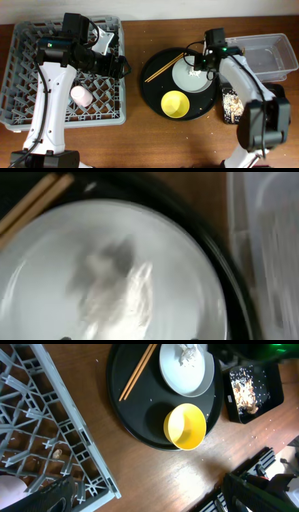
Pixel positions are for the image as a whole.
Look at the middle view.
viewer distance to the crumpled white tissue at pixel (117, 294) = 7in.
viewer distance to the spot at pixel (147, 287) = 7in.
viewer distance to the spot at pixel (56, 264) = 7in.
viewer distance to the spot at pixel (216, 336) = 6in.
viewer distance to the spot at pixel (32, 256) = 7in.
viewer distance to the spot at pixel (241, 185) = 7in.
